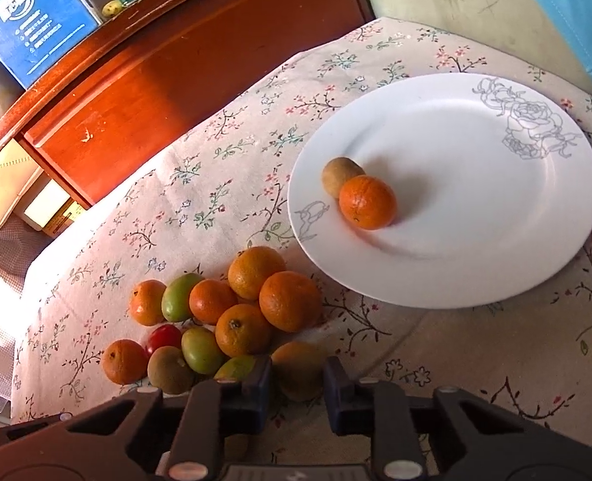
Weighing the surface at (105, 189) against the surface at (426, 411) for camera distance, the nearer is the surface at (426, 411).
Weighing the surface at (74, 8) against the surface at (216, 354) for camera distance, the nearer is the surface at (216, 354).
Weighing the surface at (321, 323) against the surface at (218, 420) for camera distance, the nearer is the surface at (218, 420).
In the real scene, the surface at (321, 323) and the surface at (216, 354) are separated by 61 millimetres, point to point.
